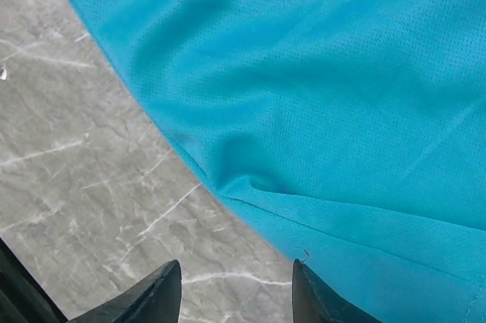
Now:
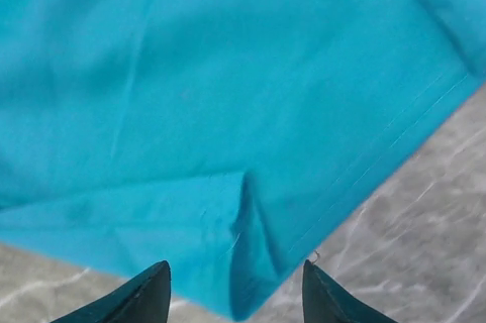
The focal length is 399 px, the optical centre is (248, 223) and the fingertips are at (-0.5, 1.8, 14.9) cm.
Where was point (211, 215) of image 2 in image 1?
out of view
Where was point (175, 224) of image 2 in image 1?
[447, 272]
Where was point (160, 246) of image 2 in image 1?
[413, 288]
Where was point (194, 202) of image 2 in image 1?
[482, 257]
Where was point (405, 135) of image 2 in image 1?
out of view
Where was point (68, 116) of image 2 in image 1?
[381, 121]
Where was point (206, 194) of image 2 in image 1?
out of view
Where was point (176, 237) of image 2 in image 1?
[439, 285]
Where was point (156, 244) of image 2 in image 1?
[410, 285]
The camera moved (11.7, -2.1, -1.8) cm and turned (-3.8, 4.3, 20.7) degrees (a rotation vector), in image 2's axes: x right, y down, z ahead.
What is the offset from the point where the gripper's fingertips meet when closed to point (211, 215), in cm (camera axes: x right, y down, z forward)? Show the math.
Match in image 1: out of view, so can't triangulate
Depth ≈ 20.9 cm
Right of the camera = (x − centre x) × depth ÷ focal length = (211 − 248) × 20.9 ÷ 399 = -1.9 cm
Down from the camera = (y − centre y) × depth ÷ focal length = (215 − 223) × 20.9 ÷ 399 = -0.4 cm
From the fingertips = (right, down, depth) − fingertips = (-1.9, -0.4, 20.9) − (-0.5, 1.8, 14.9) = (-1.4, -2.2, 6.0) cm
Would the fingertips close on that exact spot? no
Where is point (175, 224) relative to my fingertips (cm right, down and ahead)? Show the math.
Match in image 1: (447, 272)
Lens distortion: small
With the camera's turn undone = (447, 272) rotated by (3.8, -4.3, -20.7) degrees = (411, 179)
Shift in x = 411 − 175 = 236 px
Pixels from centre = 411 − 248 = 163 px
Depth = (focal length × move right − pixels from centre × move ahead) ÷ shift = (399 × 11.7 − 163 × (-1.8)) ÷ 236 = (4668.3 − (-293.4)) ÷ 236 = 4961.7 ÷ 236 = 21.0 cm
Right of the camera = (x − centre x) × depth ÷ focal length = (175 − 248) × 21.0 ÷ 399 = -3.8 cm
Down from the camera = (y − centre y) × depth ÷ focal length = (224 − 223) × 21.0 ÷ 399 = 0.1 cm
From the fingertips = (right, down, depth) − fingertips = (-3.8, 0.1, 21.0) − (-0.5, 1.8, 14.9) = (-3.3, -1.7, 6.1) cm
Would the fingertips close on that exact spot? no
